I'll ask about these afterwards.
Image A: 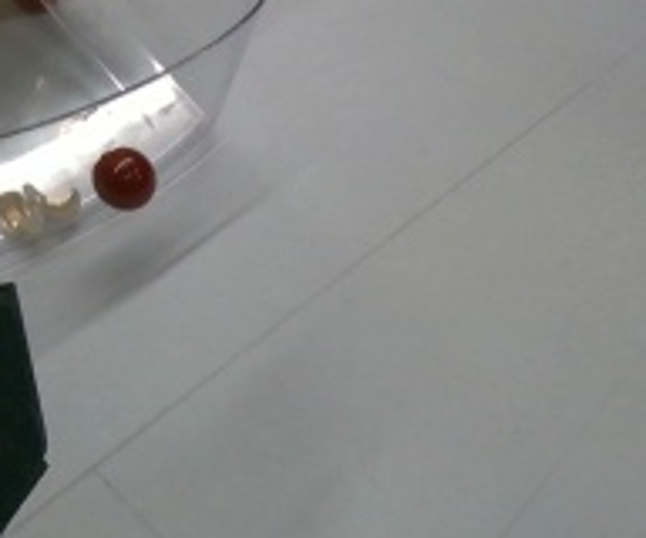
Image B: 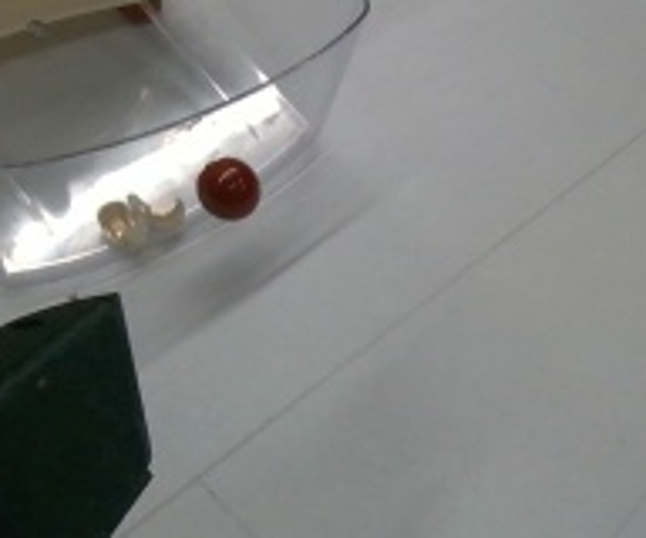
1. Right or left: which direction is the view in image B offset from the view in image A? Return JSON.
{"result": "left"}
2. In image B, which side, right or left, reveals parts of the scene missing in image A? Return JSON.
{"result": "left"}
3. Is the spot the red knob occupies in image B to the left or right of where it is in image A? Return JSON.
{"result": "right"}
